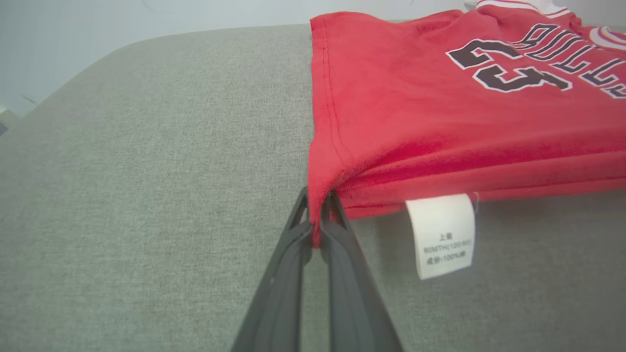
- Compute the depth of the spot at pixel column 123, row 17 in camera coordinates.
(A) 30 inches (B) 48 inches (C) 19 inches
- (C)
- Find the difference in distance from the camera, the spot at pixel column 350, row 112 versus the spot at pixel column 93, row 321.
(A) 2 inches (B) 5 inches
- (A)
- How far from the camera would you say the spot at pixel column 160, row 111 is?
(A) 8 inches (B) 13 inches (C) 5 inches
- (A)
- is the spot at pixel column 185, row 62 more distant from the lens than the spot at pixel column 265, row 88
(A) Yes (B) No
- (A)
